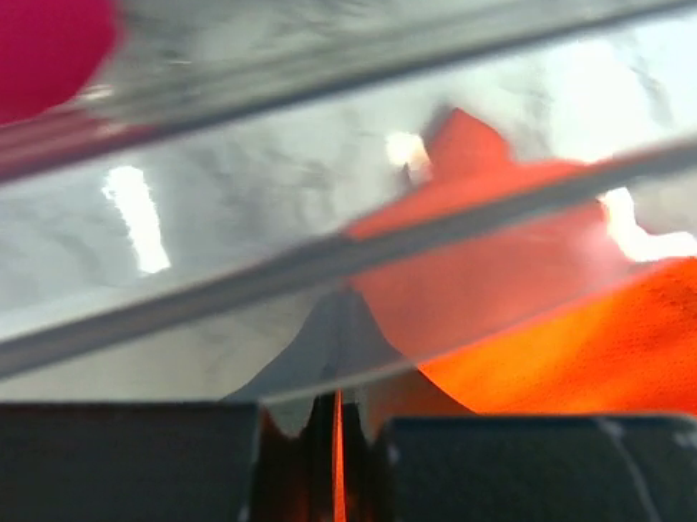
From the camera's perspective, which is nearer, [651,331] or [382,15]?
[382,15]

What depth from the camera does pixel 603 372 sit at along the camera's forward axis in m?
0.17

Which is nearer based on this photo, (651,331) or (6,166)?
(6,166)

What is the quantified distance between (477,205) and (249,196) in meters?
0.06

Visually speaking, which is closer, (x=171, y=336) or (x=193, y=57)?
(x=193, y=57)

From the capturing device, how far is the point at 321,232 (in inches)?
5.72

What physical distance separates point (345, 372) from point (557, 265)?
0.10m

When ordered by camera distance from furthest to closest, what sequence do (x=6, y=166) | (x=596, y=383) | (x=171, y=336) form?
(x=596, y=383) > (x=171, y=336) > (x=6, y=166)

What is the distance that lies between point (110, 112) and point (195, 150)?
20 mm

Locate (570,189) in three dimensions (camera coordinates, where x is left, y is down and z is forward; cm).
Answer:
(-6.2, -2.0, 15.6)

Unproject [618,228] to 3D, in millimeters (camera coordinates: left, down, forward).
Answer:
(-79, -10, 164)

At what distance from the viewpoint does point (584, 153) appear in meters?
0.15

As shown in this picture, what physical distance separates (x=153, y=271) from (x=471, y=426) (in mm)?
119

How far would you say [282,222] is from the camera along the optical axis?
0.14 metres

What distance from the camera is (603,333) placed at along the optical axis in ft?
0.56

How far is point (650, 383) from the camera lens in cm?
16.3

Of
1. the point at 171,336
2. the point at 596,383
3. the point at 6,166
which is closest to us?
the point at 6,166

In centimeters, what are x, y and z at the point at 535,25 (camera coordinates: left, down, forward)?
(-4.8, -6.0, 13.9)

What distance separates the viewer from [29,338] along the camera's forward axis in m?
0.14

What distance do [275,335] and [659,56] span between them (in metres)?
0.13

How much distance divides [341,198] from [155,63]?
54mm

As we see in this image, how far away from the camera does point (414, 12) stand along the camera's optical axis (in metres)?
0.13

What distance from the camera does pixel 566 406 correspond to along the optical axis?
170mm
